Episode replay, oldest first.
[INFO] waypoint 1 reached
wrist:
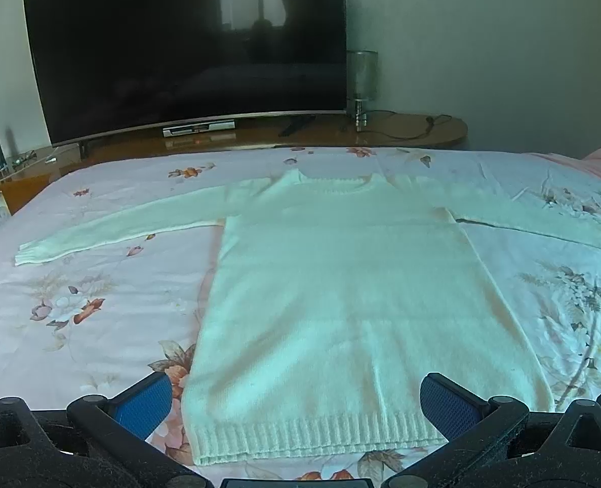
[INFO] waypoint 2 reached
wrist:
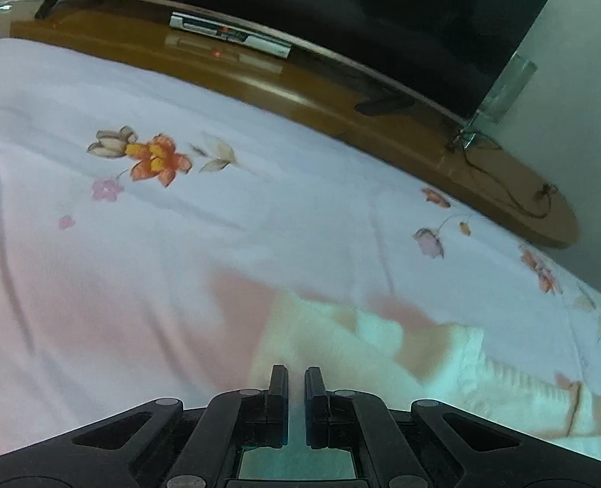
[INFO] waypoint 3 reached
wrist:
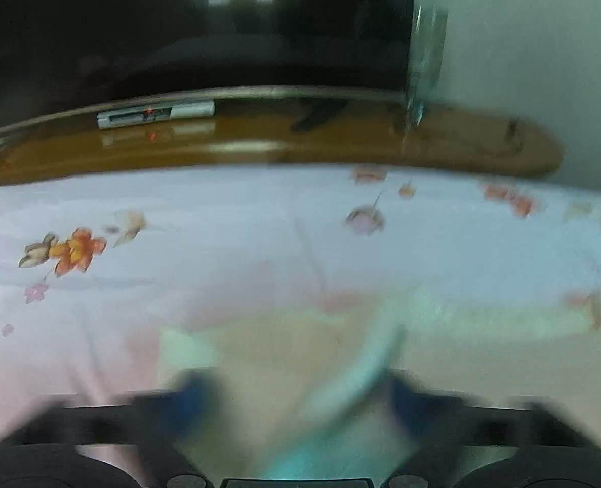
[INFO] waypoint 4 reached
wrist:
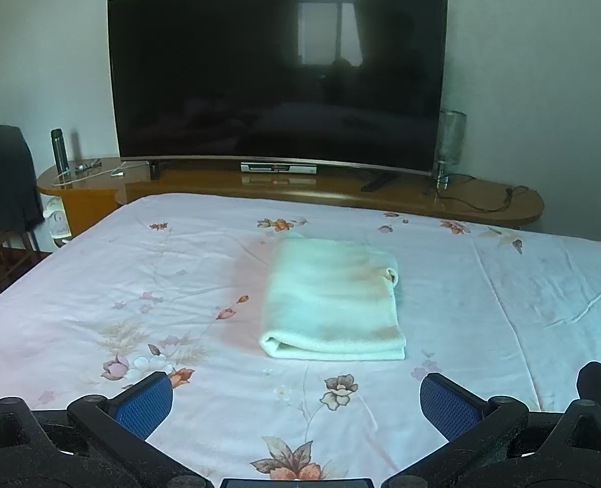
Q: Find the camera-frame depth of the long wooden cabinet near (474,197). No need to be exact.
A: ~1216 mm
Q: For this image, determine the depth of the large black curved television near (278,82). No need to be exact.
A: ~1183 mm
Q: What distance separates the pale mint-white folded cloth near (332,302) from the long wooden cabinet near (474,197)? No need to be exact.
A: ~941 mm
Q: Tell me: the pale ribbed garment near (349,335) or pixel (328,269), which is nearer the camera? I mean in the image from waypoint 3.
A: The pale ribbed garment near (349,335)
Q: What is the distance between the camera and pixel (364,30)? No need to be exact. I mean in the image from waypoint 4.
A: ~1049 mm
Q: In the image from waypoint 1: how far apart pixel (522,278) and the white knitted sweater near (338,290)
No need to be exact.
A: ~270 mm
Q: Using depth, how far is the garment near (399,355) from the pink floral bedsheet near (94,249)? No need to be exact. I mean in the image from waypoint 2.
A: ~169 mm
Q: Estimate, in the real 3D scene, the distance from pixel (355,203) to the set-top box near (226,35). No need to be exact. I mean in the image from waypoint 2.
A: ~619 mm
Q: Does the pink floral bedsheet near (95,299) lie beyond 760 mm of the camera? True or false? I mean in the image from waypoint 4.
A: False
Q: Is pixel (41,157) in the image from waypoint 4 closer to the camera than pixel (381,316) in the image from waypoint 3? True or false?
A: False
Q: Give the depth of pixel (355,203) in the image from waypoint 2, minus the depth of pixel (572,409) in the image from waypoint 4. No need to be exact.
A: 216 mm
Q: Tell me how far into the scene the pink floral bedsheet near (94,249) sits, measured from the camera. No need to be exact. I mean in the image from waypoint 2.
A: ~172 mm
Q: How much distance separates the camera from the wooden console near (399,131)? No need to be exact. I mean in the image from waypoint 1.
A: ~1285 mm
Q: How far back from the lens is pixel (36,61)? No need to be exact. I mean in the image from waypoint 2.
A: ~274 mm
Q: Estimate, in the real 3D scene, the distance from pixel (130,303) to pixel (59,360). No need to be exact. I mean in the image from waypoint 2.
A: ~44 mm
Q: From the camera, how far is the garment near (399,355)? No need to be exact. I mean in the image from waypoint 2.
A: ~194 mm
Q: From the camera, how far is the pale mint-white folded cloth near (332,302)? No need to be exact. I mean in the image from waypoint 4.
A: ~503 mm
